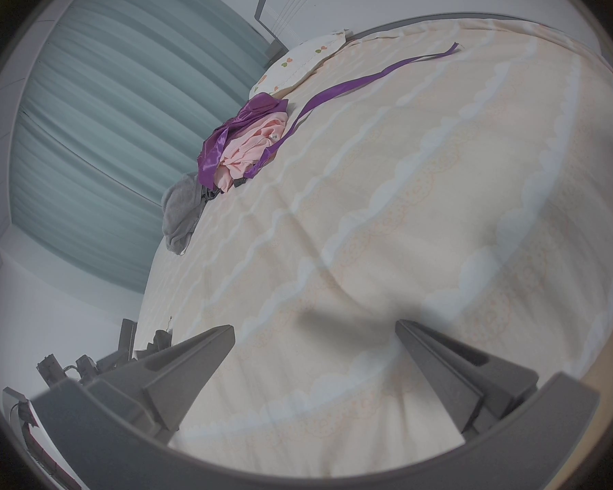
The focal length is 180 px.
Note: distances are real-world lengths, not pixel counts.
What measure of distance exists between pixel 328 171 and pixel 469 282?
150mm

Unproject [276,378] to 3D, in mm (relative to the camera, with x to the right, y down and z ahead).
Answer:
(-22, 100, 114)

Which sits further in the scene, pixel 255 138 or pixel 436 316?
pixel 255 138

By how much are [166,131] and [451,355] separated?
1.815 m

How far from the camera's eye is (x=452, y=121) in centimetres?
9.4

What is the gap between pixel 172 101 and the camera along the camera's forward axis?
91.2 centimetres

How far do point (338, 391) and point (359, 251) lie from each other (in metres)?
0.088

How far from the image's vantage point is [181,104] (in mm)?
953

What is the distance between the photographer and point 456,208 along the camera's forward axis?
80mm

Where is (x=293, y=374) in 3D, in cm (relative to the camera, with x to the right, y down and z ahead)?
(-0.9, 9.0, 10.7)

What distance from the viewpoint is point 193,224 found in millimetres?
475

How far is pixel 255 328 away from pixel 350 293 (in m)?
0.096

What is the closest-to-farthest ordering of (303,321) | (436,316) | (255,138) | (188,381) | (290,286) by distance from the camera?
(188,381) < (436,316) < (303,321) < (290,286) < (255,138)

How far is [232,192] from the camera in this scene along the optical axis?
1.145 feet

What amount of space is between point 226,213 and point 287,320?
0.256 metres

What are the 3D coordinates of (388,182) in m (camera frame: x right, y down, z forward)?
(0.060, -0.045, 0.117)

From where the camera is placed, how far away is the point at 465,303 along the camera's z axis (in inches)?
2.53

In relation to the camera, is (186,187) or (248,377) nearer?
(248,377)

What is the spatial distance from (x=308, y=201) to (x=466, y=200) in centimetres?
13.0

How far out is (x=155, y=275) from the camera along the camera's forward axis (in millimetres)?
785

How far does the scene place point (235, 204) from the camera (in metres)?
0.301

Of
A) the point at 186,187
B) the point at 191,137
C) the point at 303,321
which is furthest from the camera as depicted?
the point at 191,137

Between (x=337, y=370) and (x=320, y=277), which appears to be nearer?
(x=337, y=370)
